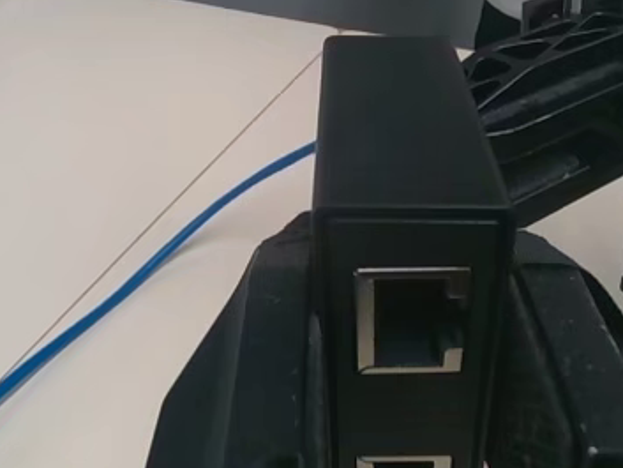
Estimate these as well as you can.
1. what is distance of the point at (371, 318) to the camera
The depth is 7.4 cm.
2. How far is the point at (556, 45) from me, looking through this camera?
Maybe 13.3 cm.
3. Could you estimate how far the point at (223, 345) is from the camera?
About 7.1 cm from the camera.
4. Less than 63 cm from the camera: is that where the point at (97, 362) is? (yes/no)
Yes.
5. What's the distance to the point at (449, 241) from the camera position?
Close to 7.0 cm.
